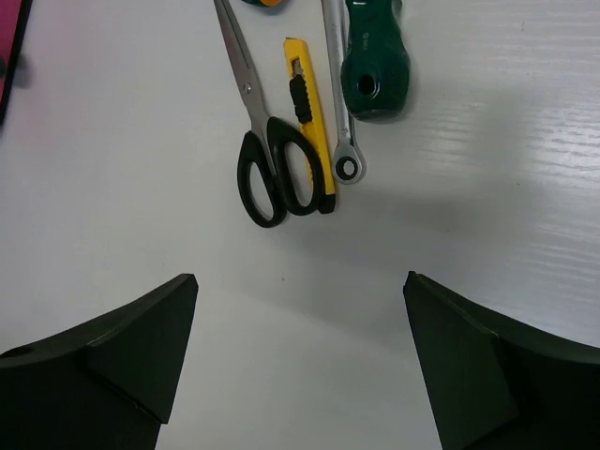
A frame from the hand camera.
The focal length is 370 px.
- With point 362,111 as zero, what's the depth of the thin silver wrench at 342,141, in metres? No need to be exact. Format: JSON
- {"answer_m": 0.03}
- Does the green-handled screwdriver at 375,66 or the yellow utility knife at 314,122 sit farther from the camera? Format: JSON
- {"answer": "yellow utility knife"}
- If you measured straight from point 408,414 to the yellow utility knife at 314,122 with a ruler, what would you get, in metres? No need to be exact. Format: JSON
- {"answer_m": 0.18}
